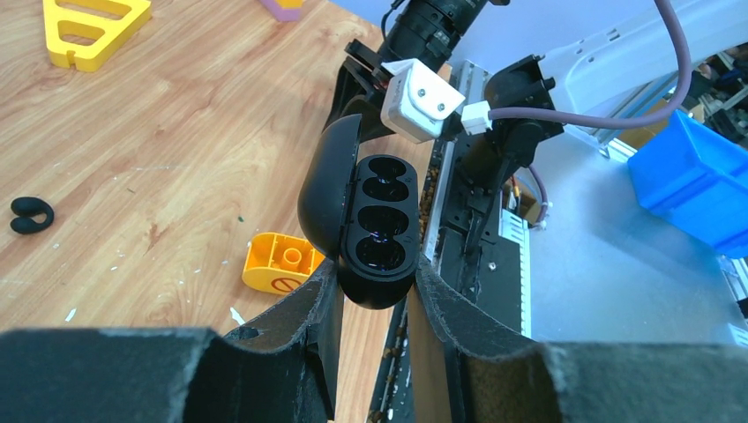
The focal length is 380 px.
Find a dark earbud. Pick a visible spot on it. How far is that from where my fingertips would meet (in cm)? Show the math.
Where the fingertips would meet: pixel (377, 259), depth: about 14.9 cm
Dark earbud: pixel (26, 206), depth: about 26.0 cm
Forward = object depth - fingertip depth = 26.0 - 14.9 = 11.1 cm
Right of the fingertips: about -24.2 cm
Down from the fingertips: about -2.3 cm
Distance = sqrt(forward^2 + right^2 + down^2) = sqrt(11.1^2 + (-24.2)^2 + (-2.3)^2) = 26.7 cm
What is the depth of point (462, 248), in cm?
41.6
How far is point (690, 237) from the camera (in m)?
0.635
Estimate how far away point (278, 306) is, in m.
0.093
